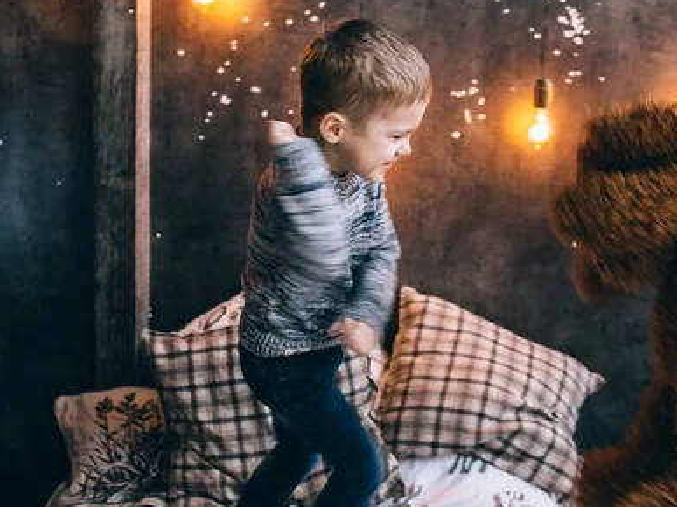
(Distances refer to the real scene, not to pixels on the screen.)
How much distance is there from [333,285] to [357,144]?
268 millimetres

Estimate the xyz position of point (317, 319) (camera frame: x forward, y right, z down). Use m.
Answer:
(1.48, -0.04, 0.12)

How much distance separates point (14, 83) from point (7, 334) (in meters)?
0.82

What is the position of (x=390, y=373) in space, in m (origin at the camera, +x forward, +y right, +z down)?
(2.42, 0.16, 0.36)

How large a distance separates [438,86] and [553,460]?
1178mm

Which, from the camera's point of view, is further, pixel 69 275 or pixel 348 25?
pixel 69 275

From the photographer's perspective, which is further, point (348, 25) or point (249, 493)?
point (249, 493)

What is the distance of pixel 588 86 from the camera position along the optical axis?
2539 mm

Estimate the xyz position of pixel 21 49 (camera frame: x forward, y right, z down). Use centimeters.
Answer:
(263, -100, -64)

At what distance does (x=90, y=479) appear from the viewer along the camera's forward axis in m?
2.20

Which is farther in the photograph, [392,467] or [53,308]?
[53,308]

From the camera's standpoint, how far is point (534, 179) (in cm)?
259

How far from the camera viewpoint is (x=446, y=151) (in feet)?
8.49

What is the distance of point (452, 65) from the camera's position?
2556mm

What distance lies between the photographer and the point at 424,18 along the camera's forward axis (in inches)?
100

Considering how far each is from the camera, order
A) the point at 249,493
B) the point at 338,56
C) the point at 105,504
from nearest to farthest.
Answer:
the point at 338,56, the point at 249,493, the point at 105,504

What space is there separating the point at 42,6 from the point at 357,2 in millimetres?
989

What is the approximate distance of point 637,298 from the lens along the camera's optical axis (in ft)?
8.45

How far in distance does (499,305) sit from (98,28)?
1500mm

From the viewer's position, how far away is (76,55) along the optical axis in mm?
2622

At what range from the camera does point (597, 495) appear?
3.77 ft

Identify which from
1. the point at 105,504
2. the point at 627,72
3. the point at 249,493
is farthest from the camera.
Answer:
the point at 627,72

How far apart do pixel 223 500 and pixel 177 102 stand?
1.26 meters
